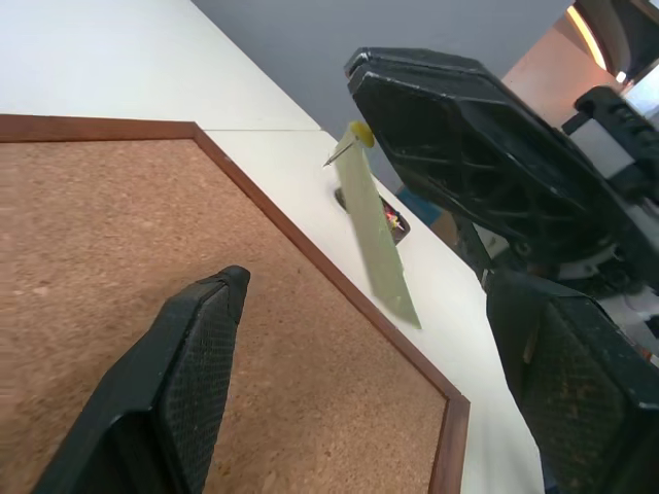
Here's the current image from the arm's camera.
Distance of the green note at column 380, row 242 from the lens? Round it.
Close to 10 cm.

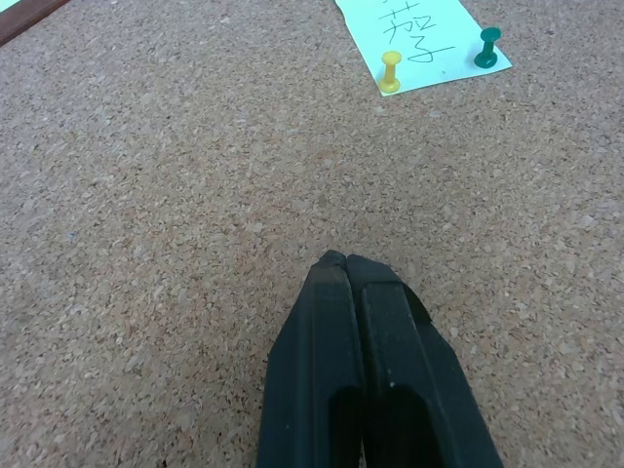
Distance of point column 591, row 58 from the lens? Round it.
Close to 15 cm.

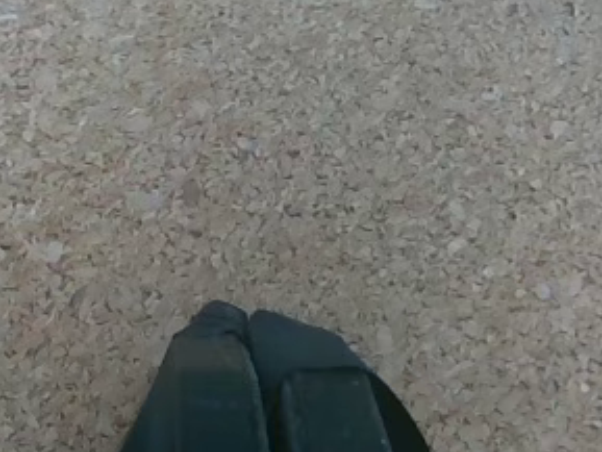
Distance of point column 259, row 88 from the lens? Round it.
Close to 13 cm.

